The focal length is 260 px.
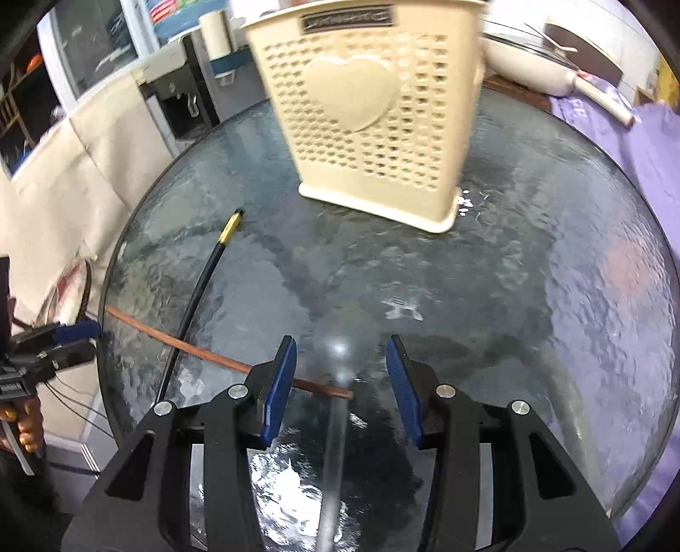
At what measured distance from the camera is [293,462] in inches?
4.40

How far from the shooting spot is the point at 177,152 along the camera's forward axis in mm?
888

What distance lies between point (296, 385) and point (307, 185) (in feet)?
0.513

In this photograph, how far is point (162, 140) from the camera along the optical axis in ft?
2.644

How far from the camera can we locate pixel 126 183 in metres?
0.736

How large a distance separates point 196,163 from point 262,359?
321 millimetres

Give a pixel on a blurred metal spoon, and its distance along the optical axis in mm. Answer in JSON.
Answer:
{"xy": [342, 348], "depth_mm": 145}

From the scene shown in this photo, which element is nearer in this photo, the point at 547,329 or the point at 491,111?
the point at 547,329

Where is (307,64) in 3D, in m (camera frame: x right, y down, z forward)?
(-0.018, -0.118, 0.111)

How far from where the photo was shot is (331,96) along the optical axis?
12.4 cm

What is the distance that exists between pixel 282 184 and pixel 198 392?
7.76 inches

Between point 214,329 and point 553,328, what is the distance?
0.757ft

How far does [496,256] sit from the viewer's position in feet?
0.537

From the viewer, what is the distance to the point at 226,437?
56 mm

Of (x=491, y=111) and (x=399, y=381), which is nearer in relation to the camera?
(x=399, y=381)

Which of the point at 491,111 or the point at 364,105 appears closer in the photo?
the point at 364,105

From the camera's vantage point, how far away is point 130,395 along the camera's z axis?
138 millimetres

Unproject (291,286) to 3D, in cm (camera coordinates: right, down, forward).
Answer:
(-3.2, 0.8, 17.4)
